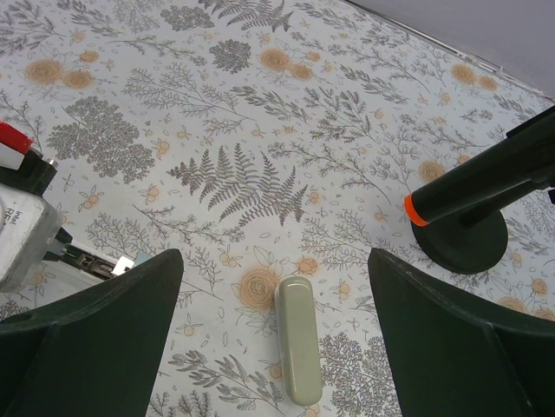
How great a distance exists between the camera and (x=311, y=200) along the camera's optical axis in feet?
1.278

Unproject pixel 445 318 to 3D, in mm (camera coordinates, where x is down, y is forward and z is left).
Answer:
(26, 81, -40)

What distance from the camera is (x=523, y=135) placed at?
0.770 feet

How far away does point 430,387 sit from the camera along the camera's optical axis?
9.0cm

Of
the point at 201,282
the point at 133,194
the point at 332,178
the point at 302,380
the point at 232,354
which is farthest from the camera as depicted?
the point at 332,178

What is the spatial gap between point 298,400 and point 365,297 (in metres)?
0.126

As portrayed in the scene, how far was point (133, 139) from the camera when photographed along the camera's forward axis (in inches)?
15.23

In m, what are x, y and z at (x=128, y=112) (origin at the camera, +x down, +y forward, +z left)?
(-0.118, 0.400, 0.176)

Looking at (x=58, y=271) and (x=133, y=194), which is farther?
(x=133, y=194)

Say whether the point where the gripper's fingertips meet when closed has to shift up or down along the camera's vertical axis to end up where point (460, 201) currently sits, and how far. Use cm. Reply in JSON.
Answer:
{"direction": "up", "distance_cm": 2.8}

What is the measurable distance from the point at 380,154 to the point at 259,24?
261 mm

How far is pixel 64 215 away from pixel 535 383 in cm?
38.6

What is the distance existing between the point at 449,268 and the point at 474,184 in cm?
14.1

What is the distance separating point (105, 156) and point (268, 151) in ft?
0.599

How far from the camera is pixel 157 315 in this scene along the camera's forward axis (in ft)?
0.389

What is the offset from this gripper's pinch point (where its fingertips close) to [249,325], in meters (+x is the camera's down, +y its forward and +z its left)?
(0.089, 0.177, 0.026)

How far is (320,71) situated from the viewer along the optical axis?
0.473 meters

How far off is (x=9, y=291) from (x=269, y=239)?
245mm

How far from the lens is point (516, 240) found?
1.343 ft

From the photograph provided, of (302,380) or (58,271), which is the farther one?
(58,271)

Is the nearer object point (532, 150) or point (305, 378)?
point (532, 150)

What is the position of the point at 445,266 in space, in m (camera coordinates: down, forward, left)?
(0.060, 0.376, -0.186)

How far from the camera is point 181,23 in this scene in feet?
1.547

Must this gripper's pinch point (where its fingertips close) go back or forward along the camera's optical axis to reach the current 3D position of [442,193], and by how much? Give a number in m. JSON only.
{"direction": "forward", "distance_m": 0.136}

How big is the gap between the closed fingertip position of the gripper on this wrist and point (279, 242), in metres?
0.215

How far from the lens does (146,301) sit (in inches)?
4.29

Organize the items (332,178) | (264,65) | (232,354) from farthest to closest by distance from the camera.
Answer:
(264,65), (332,178), (232,354)
